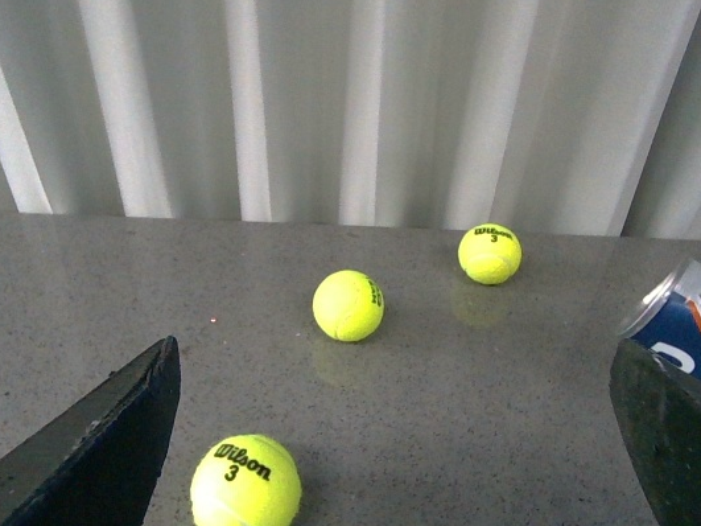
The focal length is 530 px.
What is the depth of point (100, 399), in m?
0.079
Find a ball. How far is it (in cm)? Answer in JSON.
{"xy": [244, 485], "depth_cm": 30.4}
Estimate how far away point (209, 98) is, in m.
0.633
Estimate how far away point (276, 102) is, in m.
0.613
